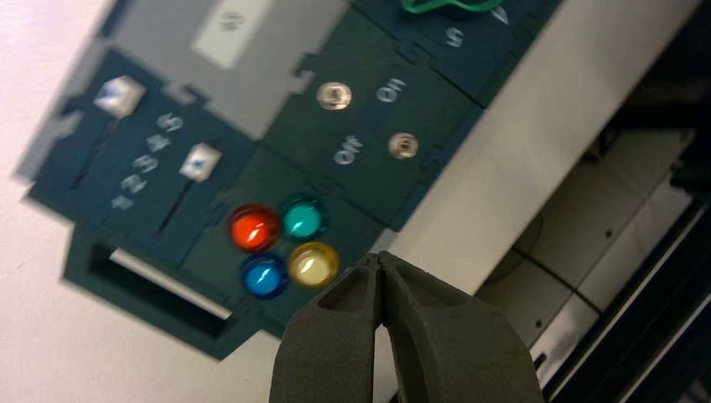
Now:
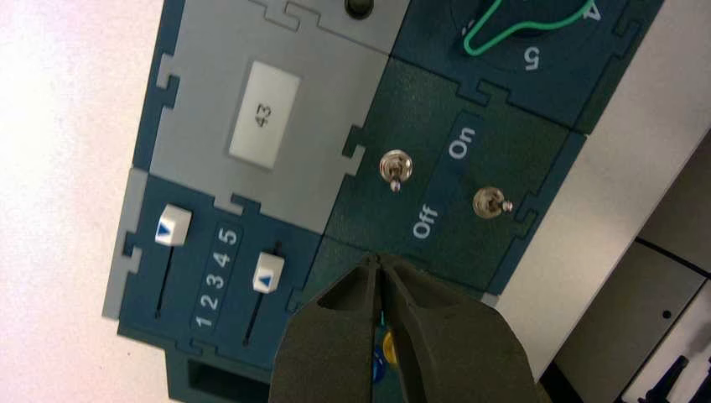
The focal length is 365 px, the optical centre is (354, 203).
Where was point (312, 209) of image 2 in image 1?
[256, 115]
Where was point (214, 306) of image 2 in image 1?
[138, 189]
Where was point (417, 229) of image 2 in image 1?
[339, 156]
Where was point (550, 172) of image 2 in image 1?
[454, 132]
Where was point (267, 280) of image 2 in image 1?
[200, 165]
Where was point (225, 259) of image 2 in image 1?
[166, 142]
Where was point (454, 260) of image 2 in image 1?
[366, 191]
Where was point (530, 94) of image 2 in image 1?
[448, 65]
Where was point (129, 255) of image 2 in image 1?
[65, 118]
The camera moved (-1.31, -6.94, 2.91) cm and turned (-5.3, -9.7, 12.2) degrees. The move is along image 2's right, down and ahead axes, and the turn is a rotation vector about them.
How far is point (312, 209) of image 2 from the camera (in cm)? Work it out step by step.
Same point in image 1: (256, 115)
Lens distortion: small
Corrected for the turn = (256, 115) rotated by (5.3, 9.7, -12.2) degrees = (298, 99)
Disparity in y = 99 - 209 = -110 px
Pixels from centre = 99 - 203 = -104 px
Depth = (focal length · move down - pixels from centre · move ahead) / disparity = (365 · (-6.94) - (-104) · 2.91) / (-110) = (-2533.1 - (-302.64)) / (-110) = -2230.46 / (-110) = 20.3 cm
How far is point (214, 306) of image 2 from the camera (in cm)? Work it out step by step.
Same point in image 1: (138, 189)
Lens distortion: small
Corrected for the turn = (138, 189) rotated by (5.3, 9.7, -12.2) degrees = (212, 194)
Disparity in y = 194 - 306 = -112 px
Pixels from centre = 194 - 203 = -9 px
Depth = (focal length · move down - pixels from centre · move ahead) / disparity = (365 · (-6.94) - (-9) · 2.91) / (-112) = (-2533.1 - (-26.19)) / (-112) = -2506.91 / (-112) = 22.4 cm
